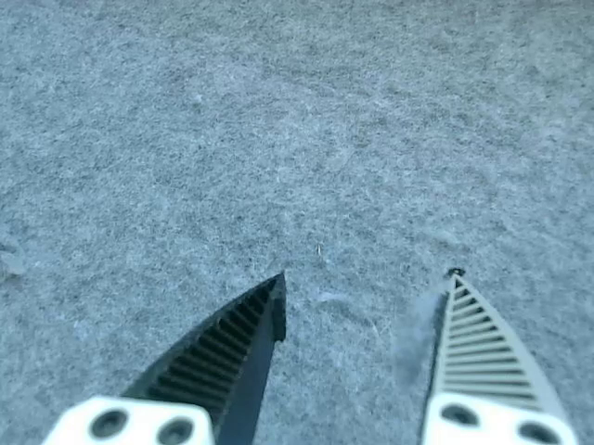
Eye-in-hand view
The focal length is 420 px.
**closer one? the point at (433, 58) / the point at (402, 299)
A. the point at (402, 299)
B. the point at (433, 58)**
A.

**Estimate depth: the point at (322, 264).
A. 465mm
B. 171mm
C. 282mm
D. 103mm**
B.

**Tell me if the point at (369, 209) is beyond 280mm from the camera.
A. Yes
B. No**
B.

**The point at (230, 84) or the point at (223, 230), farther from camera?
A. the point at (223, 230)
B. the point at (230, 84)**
B.

